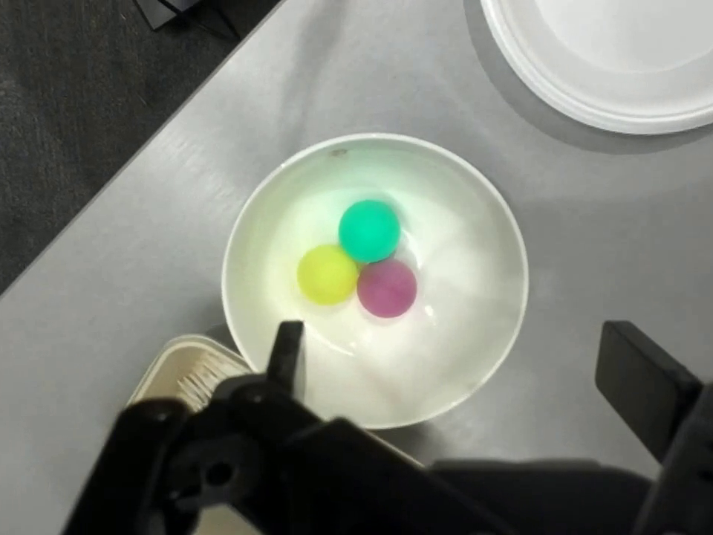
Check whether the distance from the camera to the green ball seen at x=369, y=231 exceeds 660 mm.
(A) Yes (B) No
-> (B)
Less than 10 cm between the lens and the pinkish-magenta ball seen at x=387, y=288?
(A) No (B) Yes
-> (A)
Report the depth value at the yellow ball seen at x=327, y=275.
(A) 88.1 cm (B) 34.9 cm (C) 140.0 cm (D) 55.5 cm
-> (B)
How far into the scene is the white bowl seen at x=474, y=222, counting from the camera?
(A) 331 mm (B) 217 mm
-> (A)
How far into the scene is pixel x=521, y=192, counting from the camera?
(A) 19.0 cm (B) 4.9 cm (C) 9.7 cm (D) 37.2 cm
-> (D)
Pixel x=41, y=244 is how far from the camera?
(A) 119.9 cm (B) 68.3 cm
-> (A)
